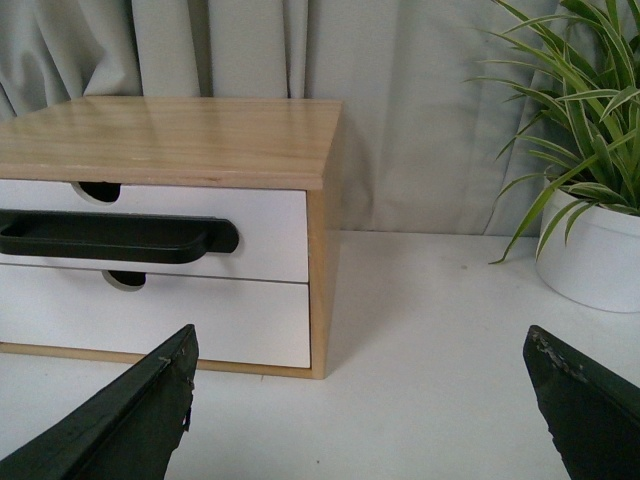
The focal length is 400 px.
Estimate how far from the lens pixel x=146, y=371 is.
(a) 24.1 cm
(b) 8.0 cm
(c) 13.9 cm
b

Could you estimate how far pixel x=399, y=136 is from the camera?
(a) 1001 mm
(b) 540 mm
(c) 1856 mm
b

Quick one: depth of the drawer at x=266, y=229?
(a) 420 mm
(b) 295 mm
b

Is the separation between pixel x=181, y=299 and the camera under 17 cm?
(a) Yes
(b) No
b

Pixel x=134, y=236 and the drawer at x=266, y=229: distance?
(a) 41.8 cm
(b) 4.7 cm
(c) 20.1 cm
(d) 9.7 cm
d

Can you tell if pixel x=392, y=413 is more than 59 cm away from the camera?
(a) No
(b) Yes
a

